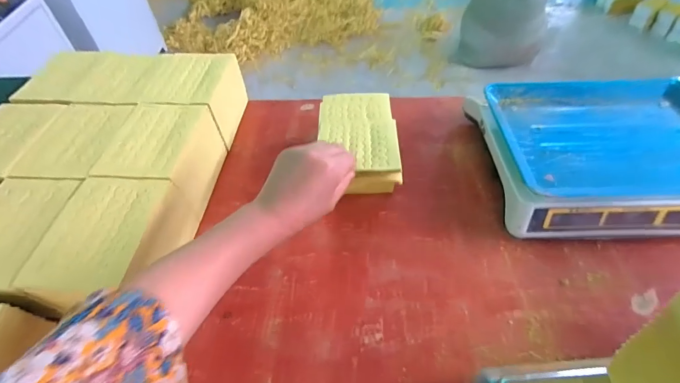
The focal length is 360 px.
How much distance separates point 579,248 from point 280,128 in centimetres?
56.4

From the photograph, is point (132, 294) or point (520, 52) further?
point (520, 52)

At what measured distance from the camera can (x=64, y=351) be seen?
0.236 meters

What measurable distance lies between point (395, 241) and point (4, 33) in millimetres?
1835

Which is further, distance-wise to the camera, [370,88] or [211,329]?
[370,88]

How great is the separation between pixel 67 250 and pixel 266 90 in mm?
1901

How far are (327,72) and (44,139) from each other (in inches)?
78.13

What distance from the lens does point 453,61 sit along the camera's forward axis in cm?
234.3

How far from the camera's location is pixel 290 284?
50.4 centimetres

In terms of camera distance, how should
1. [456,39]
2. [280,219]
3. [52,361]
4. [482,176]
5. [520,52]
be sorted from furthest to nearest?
[456,39] > [520,52] > [482,176] > [280,219] > [52,361]

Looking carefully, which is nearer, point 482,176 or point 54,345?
point 54,345

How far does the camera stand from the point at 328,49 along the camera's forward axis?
98.62 inches

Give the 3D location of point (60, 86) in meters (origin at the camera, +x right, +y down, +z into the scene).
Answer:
(-0.494, -0.186, 0.639)

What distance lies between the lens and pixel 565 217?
19.13 inches

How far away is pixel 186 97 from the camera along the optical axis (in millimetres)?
605

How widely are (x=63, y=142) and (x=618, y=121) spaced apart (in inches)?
32.63

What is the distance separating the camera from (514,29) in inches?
80.47

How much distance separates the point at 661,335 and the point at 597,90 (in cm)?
46.9

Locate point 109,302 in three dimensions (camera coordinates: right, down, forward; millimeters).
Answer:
(-171, 83, 268)

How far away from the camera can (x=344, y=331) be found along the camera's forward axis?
1.503 feet

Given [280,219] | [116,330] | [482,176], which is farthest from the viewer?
[482,176]

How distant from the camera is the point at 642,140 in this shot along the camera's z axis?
0.519 metres

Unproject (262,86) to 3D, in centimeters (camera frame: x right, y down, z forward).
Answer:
(-47.0, -63.8, 219.6)
